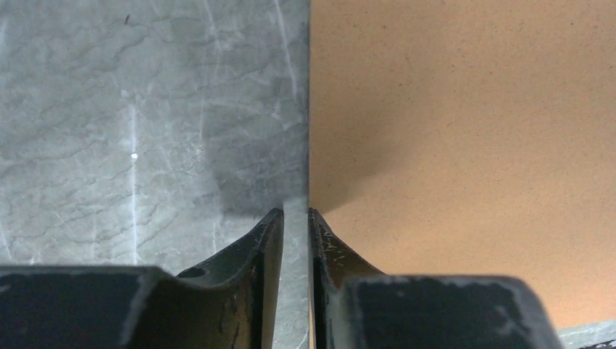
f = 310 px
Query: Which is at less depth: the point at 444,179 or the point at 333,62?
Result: the point at 333,62
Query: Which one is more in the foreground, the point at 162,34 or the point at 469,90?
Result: the point at 162,34
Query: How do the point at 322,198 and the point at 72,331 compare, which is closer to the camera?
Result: the point at 72,331
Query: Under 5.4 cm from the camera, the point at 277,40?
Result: no
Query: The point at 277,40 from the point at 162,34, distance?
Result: around 3.8 cm
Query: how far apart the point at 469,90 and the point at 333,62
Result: around 6.1 cm
